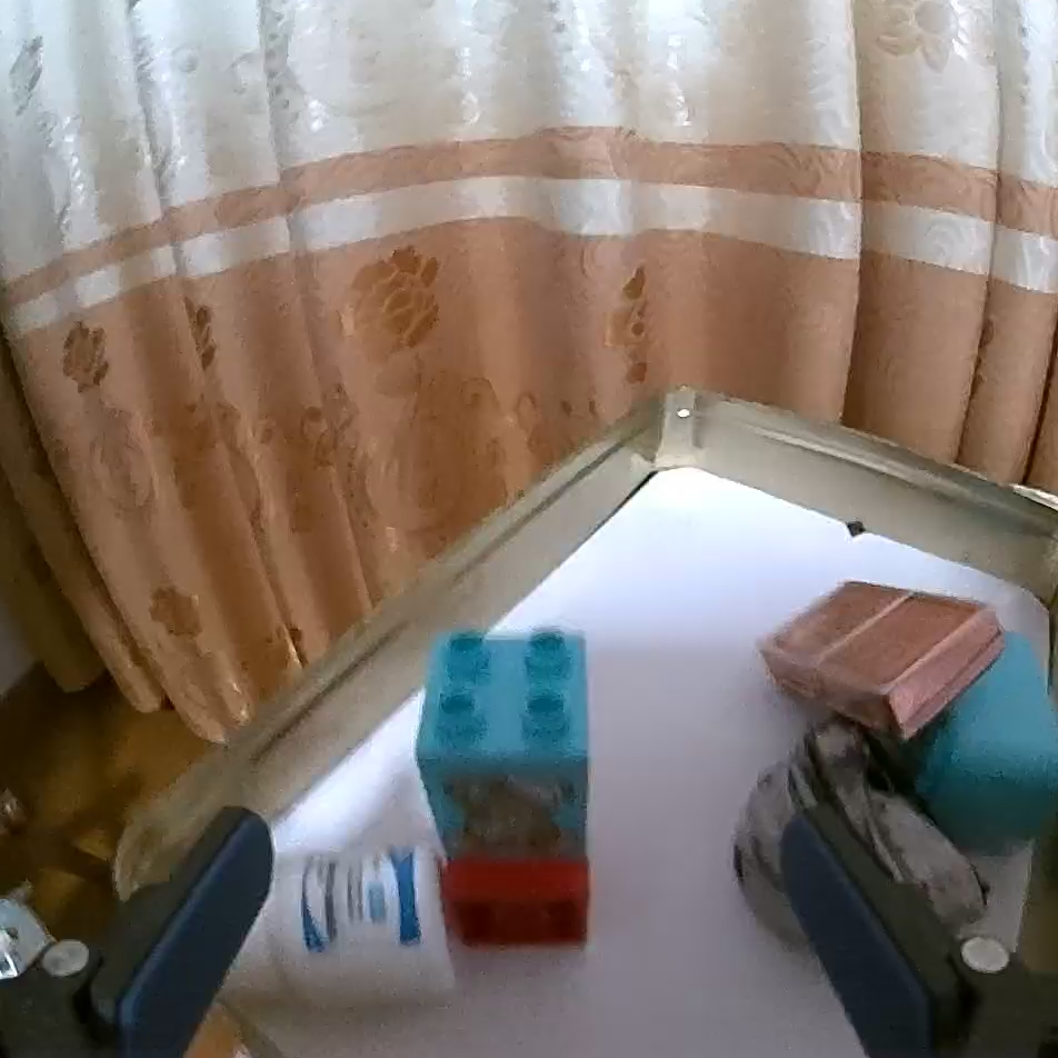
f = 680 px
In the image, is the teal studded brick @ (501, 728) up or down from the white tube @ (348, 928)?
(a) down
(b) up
(b) up
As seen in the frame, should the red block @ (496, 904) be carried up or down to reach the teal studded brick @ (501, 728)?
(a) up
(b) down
(a) up
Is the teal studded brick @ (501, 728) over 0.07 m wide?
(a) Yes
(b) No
(b) No
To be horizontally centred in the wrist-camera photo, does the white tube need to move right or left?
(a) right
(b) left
(a) right
